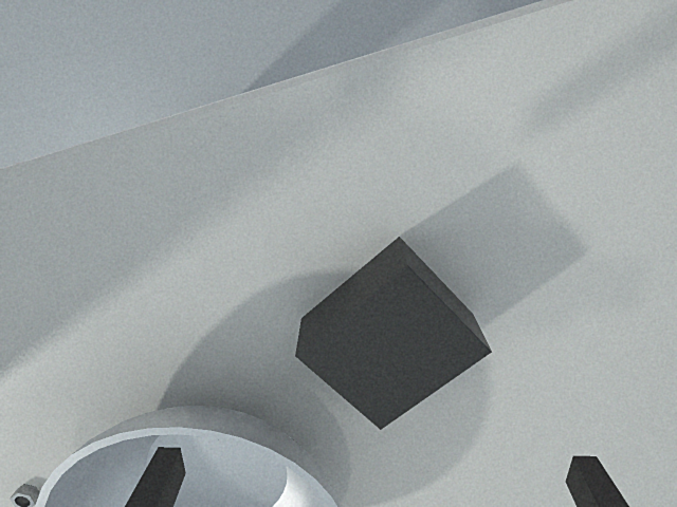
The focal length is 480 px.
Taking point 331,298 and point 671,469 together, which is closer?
point 331,298

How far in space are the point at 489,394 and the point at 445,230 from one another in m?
0.07

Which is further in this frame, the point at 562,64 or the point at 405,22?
the point at 405,22

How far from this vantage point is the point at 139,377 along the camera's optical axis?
19.1cm

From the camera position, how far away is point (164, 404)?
0.20m

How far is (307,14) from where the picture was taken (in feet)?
2.90

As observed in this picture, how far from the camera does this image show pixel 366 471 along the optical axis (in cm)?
20.9

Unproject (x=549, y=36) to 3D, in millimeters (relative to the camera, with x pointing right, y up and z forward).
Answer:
(62, 64, 141)

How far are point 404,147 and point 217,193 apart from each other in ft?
0.21

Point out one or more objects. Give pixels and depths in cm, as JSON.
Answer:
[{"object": "bowl", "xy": [203, 458], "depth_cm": 20.2}, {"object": "block", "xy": [390, 336], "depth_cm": 15.2}, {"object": "nut", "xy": [25, 496], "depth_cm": 21.0}]

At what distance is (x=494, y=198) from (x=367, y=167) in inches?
1.74

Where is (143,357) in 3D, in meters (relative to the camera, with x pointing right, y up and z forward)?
(-0.077, -0.041, 0.187)

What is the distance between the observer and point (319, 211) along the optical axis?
163mm

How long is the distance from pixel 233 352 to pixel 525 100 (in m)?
0.14

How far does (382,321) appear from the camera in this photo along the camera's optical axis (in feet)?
0.49

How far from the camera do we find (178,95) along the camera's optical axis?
94.3 centimetres

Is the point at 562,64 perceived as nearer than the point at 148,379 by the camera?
Yes

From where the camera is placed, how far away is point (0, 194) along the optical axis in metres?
0.16
